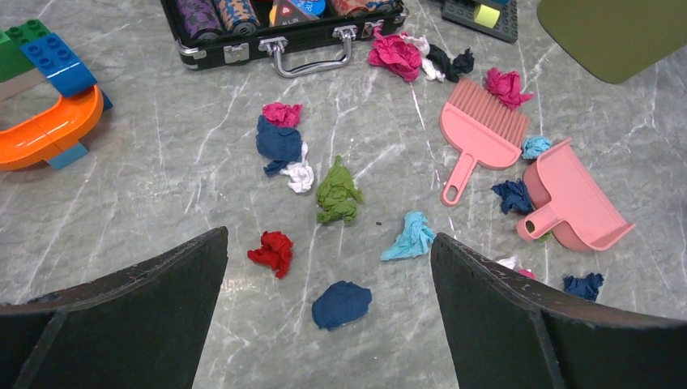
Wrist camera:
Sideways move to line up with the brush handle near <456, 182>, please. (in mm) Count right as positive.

145

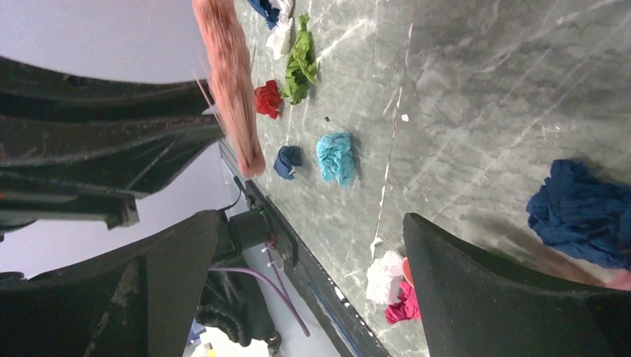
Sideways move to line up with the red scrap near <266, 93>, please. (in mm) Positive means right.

-63

